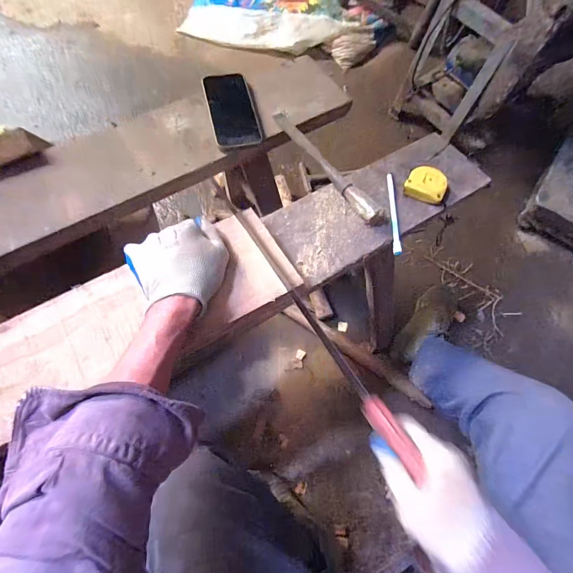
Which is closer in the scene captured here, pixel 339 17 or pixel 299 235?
pixel 299 235

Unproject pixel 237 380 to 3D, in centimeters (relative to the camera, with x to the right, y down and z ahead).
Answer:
(-12.0, 23.0, 82.8)

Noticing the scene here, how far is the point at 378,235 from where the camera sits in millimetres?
490

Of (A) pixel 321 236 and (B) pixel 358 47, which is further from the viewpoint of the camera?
(B) pixel 358 47

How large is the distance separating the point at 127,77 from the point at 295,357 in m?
1.267

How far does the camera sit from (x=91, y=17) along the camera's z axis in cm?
144.0

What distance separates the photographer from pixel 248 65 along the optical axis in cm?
128.0

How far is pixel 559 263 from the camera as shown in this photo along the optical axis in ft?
3.342

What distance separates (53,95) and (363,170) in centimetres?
132.6

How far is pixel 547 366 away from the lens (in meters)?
1.078

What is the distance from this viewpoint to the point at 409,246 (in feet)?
3.306

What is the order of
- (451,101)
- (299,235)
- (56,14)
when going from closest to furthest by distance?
1. (299,235)
2. (451,101)
3. (56,14)

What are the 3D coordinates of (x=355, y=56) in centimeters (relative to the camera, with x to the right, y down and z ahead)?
(27.4, -90.9, 133.4)

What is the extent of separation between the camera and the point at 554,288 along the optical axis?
3.396ft

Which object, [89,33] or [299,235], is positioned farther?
[89,33]

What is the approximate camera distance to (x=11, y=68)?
1.297 meters

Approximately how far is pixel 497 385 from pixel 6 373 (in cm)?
64.3

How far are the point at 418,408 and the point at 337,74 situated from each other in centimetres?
118.0

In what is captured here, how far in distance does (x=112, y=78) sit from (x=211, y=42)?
0.417 meters

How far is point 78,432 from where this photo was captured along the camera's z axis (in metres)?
0.242

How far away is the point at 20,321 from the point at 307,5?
5.012ft

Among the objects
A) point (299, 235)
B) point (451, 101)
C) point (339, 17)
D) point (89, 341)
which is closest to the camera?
point (89, 341)

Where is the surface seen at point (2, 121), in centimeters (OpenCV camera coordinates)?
(-99.2, -57.9, 118.2)
